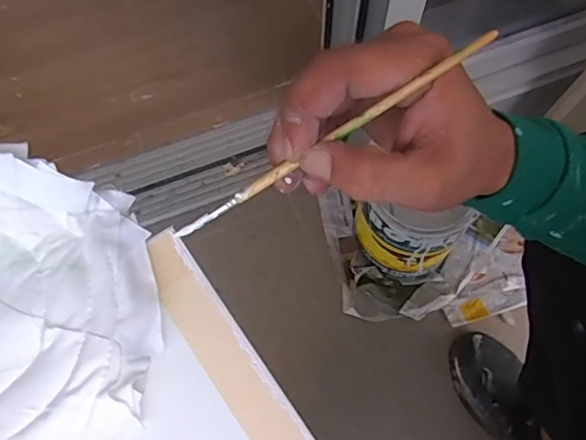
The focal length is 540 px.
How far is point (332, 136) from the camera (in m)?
0.25
